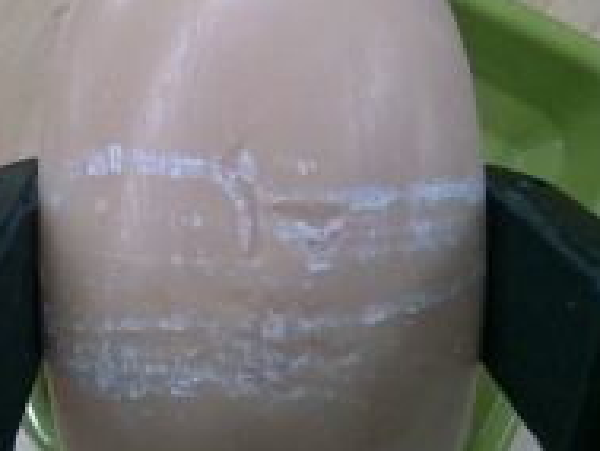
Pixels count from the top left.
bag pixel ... Bag not visible
